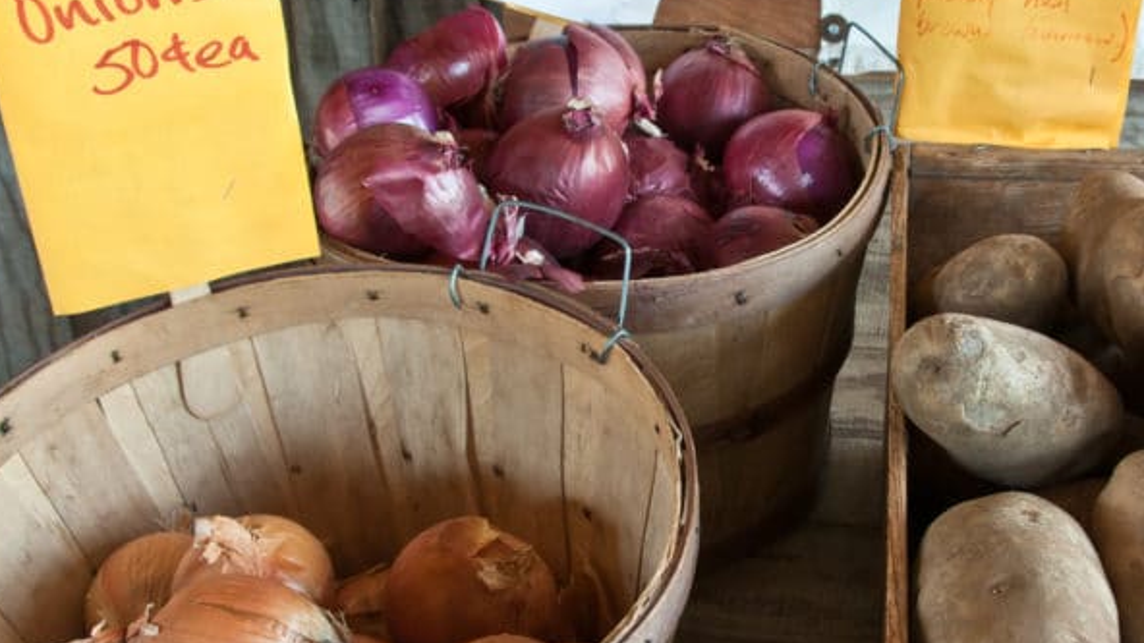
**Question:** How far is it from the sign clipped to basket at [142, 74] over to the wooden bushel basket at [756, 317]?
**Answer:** 14.6 inches

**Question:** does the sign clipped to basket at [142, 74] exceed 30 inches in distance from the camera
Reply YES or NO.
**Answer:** YES

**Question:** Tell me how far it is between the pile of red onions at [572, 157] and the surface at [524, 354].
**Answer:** 7.6 inches

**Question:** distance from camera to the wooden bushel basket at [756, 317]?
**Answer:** 43.6 inches

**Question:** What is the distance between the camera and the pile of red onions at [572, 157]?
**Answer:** 47.7 inches

